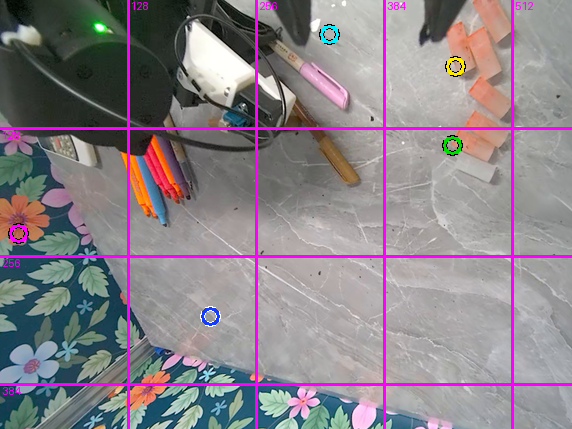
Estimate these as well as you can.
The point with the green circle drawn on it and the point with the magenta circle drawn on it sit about 820 mm from each other.
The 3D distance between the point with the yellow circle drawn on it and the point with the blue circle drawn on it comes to 593 mm.
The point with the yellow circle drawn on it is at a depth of 255 mm.
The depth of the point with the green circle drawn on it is 279 mm.
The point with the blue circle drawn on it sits 685 mm from the camera.
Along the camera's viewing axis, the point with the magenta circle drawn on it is 777 mm out.
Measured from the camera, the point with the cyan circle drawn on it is 319 mm away.
